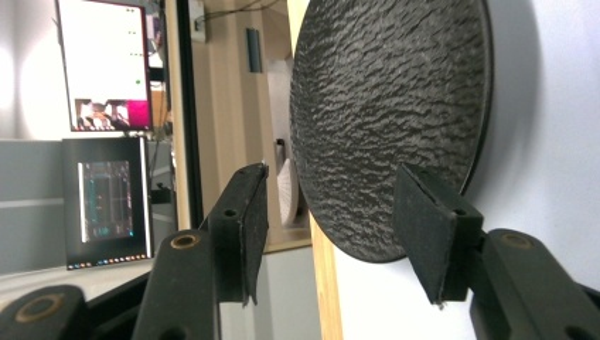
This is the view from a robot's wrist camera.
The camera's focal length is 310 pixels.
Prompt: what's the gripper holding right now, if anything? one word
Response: nothing

Prompt: Estimate how far from the lens the plate located at column 389, row 106 is. [cm] Digits only.
Response: 18.1

Prompt: between the spot at column 19, row 115 and the spot at column 595, row 159 which is further from camera
Response: spot at column 19, row 115

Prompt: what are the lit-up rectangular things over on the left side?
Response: they're two computer monitors that are switched on.

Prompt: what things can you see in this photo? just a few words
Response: black textured plate, white table, two monitors, gripper

Prompt: depth from camera for the spot at column 212, row 157
[cm] Digits only.
Response: 124.6

